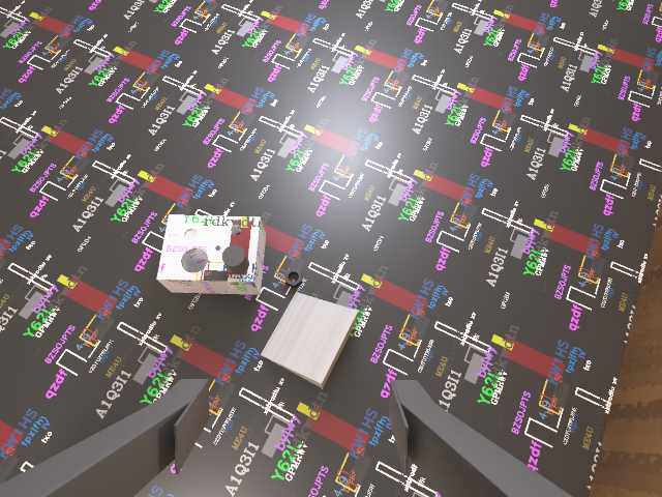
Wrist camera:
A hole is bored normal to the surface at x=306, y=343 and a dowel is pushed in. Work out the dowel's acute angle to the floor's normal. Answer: 34°.
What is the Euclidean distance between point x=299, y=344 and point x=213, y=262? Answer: 5 in.
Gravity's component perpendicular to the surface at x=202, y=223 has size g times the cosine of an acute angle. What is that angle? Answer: 0°.
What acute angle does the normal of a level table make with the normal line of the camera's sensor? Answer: 22°.
